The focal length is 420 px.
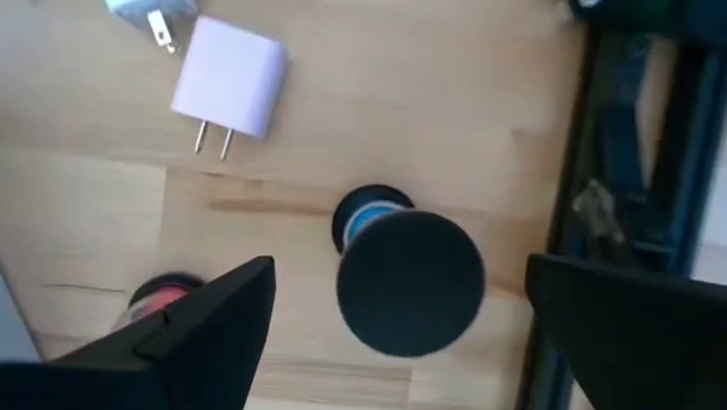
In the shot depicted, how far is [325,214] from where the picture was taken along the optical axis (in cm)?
22.0

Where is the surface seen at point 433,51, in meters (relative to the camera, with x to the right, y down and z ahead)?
(0.036, -0.079, 0.214)

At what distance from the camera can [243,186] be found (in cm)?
21.5

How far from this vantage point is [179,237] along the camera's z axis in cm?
21.5

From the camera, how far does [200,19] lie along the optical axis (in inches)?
7.08

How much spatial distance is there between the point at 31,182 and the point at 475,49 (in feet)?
0.769

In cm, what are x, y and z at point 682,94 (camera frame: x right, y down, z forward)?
(16.4, -5.7, 21.0)

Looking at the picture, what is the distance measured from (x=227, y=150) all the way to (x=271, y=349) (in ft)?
0.357

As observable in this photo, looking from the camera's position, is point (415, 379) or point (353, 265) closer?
point (353, 265)

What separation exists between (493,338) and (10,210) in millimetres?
262

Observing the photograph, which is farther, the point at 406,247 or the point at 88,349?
the point at 406,247

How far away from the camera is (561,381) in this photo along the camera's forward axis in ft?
0.726

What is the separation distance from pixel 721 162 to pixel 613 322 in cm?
21.8

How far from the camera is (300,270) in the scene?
0.222 meters

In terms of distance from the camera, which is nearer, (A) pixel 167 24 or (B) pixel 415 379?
(A) pixel 167 24

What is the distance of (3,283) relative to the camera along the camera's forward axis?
0.683 feet

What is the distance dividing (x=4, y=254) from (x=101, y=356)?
208 millimetres

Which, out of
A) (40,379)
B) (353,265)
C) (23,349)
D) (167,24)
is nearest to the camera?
(40,379)

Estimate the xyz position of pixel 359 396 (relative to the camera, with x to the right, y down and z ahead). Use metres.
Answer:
(-0.002, 0.108, 0.234)

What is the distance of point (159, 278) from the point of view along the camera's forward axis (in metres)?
0.216

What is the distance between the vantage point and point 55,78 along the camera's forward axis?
0.202 metres

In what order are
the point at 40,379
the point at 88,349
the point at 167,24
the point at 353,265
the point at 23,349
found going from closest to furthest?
1. the point at 40,379
2. the point at 88,349
3. the point at 353,265
4. the point at 167,24
5. the point at 23,349

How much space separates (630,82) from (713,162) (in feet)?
0.206
